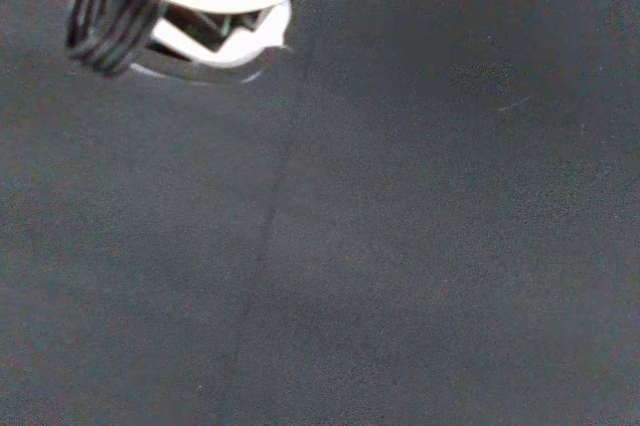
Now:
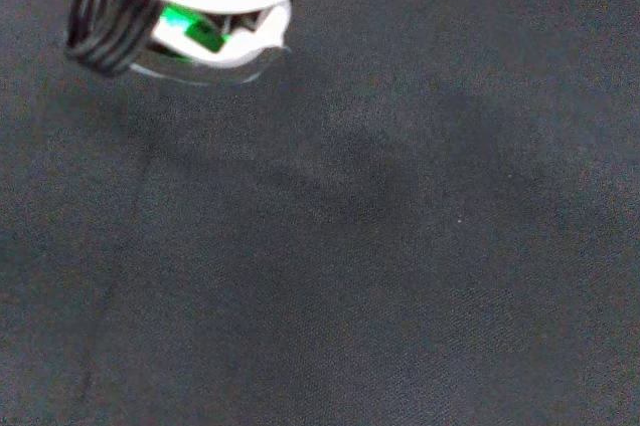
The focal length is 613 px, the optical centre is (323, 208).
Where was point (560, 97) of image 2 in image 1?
[510, 204]
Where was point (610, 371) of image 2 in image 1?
[531, 377]
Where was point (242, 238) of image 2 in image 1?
[320, 278]
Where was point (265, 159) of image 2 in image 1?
[334, 230]
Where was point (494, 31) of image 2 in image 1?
[472, 157]
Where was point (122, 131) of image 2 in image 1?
[251, 206]
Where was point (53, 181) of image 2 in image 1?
[213, 234]
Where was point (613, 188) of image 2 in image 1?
[539, 265]
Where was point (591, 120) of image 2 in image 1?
[528, 220]
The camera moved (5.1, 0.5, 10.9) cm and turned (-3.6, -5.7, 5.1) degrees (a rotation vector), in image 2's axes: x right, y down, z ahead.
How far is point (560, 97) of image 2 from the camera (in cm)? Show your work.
In image 1: (510, 204)
Lens distortion: small
Corrected for the turn = (510, 204) rotated by (3.6, 5.7, -5.1) degrees = (577, 144)
Shift in y = 144 - 97 = 47 px
Pixels from centre = 144 - 208 = -64 px
Depth = (focal length * move down - pixels from centre * move ahead) / shift = (613 * 0.5 - (-64) * 10.9) / 47 = (306.5 - (-697.6)) / 47 = 1004.1 / 47 = 21.4 cm
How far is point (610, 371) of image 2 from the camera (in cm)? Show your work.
In image 1: (531, 377)
Lens distortion: small
Corrected for the turn = (531, 377) rotated by (3.6, 5.7, -5.1) degrees = (611, 320)
Shift in y = 320 - 371 = -51 px
Pixels from centre = 320 - 208 = 112 px
Depth = (focal length * move down - pixels from centre * move ahead) / shift = (613 * 0.5 - 112 * 10.9) / (-51) = (306.5 - 1220.8) / (-51) = -914.3 / (-51) = 17.9 cm
